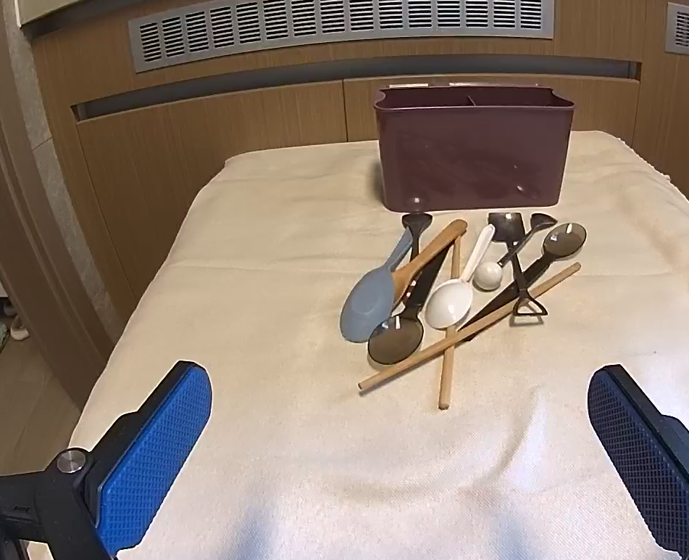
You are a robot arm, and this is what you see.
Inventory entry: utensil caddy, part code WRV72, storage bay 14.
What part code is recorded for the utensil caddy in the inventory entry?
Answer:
WRV72
Check whether the distance from the camera to pixel x=474, y=204 is below 30 centimeters. (yes/no)
Answer:
no
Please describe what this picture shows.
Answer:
The picture shows an assortment of spoons, sticks and other utensils lying on a pale cloth in front of a divided container, with two gripper fingers in the foreground.
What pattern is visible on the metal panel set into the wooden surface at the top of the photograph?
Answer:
The panel has rows of narrow, evenly spaced slots.
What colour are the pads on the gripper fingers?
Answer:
The pads on the gripper fingers are blue.
